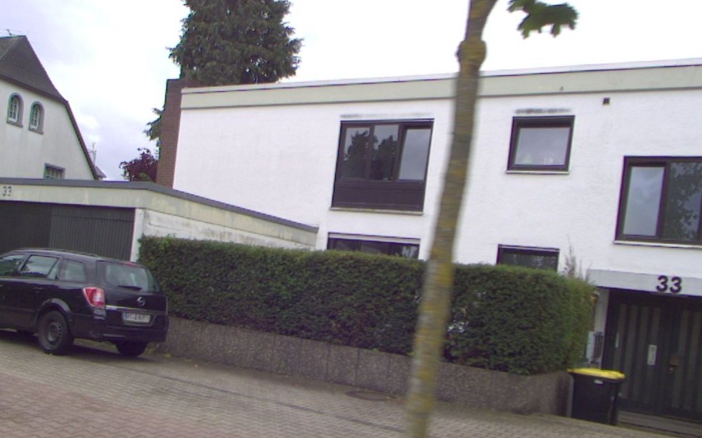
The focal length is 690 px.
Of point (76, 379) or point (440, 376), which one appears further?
point (76, 379)

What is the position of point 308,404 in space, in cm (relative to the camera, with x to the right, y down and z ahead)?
(-51, 213, 804)

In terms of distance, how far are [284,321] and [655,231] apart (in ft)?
26.4

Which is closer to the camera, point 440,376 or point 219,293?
point 440,376

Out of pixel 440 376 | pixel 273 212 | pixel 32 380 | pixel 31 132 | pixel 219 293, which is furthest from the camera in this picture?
pixel 31 132

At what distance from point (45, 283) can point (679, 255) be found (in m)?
11.7

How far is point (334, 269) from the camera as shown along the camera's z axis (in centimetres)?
1044

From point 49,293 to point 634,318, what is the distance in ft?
36.6

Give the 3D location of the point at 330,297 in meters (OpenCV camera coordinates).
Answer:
(-0.31, 1.15, 10.39)

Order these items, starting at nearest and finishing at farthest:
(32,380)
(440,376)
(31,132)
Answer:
(440,376)
(32,380)
(31,132)

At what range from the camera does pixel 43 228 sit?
1391 centimetres

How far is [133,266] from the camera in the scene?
10.3 metres

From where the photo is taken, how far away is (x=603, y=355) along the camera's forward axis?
14455 millimetres

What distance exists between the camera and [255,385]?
365 inches

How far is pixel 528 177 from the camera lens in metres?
15.6

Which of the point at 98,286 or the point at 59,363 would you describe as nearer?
the point at 59,363

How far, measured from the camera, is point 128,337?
973cm

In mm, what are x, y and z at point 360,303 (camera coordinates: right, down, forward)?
(127, 1208, 10166)

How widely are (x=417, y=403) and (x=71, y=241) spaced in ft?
26.1

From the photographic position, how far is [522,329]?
30.7ft

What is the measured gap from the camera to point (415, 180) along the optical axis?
66.9ft

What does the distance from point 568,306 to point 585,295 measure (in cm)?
142

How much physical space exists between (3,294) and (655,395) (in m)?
12.2
